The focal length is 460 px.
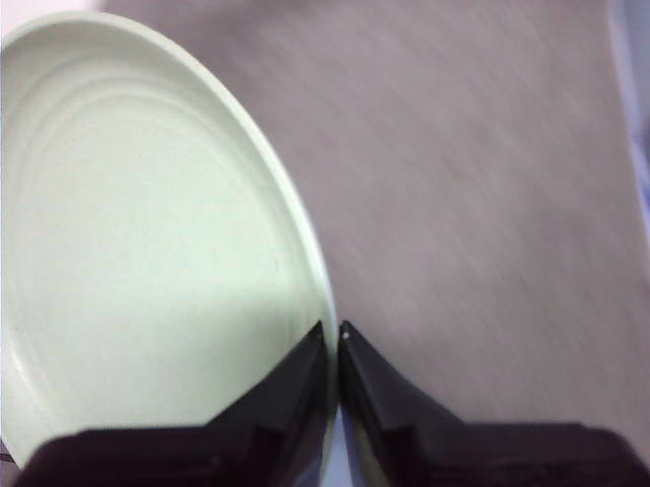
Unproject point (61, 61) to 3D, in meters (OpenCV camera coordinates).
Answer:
(-0.088, -0.059, 0.150)

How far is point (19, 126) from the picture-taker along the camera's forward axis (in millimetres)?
166

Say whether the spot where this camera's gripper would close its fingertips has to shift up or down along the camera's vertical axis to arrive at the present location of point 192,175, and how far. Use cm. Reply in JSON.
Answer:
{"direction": "up", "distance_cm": 5.0}

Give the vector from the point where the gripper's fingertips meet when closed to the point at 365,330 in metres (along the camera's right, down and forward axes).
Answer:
(0.025, 0.039, 0.217)

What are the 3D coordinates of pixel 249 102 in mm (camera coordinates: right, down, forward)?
(-93, -158, 517)

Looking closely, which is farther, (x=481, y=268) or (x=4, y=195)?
(x=481, y=268)

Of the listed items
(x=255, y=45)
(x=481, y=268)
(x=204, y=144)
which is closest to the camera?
(x=204, y=144)

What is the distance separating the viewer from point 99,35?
13.9 cm

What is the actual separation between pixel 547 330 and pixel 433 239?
0.333ft

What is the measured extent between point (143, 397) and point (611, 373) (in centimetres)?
25.4

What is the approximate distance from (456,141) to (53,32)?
29.8 centimetres

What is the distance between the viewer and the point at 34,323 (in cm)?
18.9

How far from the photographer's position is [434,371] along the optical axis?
0.32 m

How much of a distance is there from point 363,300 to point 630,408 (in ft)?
0.59

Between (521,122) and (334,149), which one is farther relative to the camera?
(334,149)

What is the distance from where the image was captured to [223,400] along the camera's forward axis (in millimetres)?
161

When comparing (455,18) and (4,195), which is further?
(455,18)

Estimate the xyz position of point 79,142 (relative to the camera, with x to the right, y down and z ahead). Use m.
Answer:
(-0.090, -0.036, 0.164)

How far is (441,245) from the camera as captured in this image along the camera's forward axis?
348 millimetres

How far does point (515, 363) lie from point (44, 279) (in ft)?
0.87

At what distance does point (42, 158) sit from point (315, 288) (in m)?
0.12

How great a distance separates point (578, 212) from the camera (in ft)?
1.02

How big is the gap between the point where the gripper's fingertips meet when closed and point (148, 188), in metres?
0.08

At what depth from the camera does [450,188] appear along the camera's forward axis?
1.186ft

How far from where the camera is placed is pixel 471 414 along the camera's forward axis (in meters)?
0.29

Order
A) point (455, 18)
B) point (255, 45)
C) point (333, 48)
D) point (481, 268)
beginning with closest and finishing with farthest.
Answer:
1. point (481, 268)
2. point (455, 18)
3. point (333, 48)
4. point (255, 45)

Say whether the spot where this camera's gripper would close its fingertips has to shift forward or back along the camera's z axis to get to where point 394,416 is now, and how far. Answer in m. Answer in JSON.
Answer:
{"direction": "back", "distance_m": 0.052}
